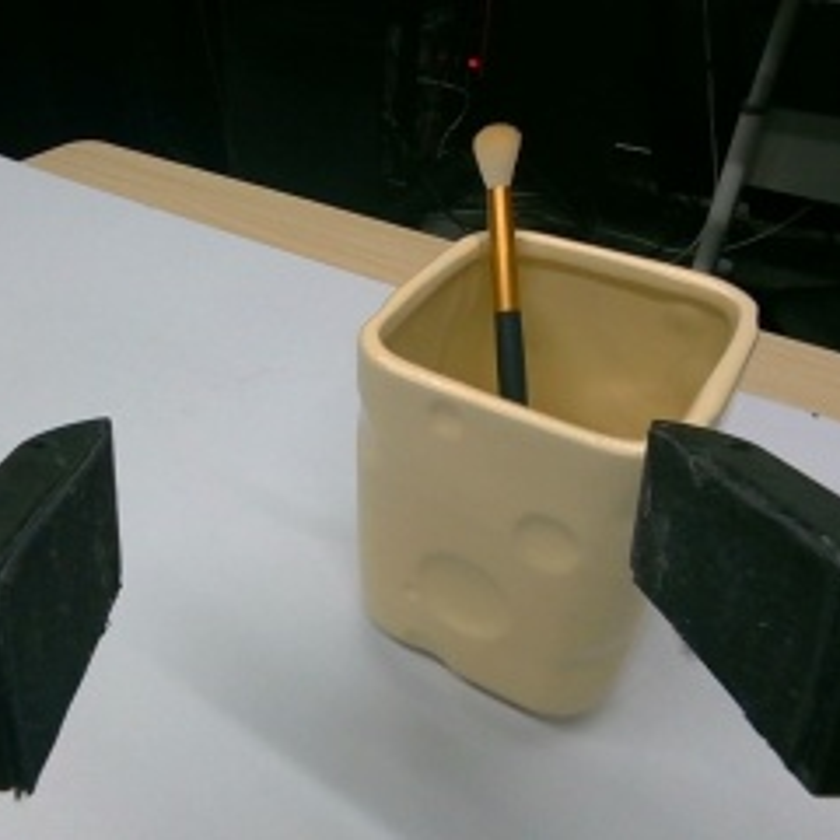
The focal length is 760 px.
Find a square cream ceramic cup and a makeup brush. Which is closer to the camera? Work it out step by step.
Square cream ceramic cup: at (498, 481), depth ≈ 16.9 cm
Makeup brush: at (509, 313), depth ≈ 21.3 cm
Compare the depths: 16.9 < 21.3
Closer to the camera: square cream ceramic cup
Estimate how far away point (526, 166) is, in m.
1.96
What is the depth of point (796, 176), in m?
1.36
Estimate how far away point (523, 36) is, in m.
1.81
